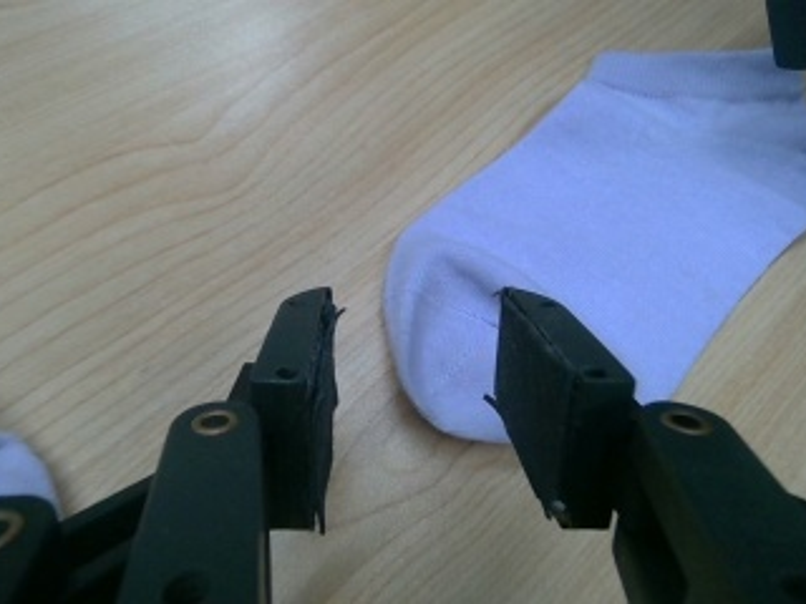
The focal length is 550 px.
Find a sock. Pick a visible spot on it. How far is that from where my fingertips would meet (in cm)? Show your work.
Where the fingertips would meet: pixel (407, 338), depth: about 11.4 cm
Sock: pixel (633, 215), depth: about 16.7 cm
Forward = object depth - fingertip depth = 16.7 - 11.4 = 5.3 cm
Right of the fingertips: about 7.4 cm
Down from the fingertips: about -3.4 cm
Distance = sqrt(forward^2 + right^2 + down^2) = sqrt(5.3^2 + 7.4^2 + (-3.4)^2) = 9.7 cm
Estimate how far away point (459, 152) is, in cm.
18.1
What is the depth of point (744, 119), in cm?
18.8
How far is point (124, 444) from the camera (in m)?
0.131
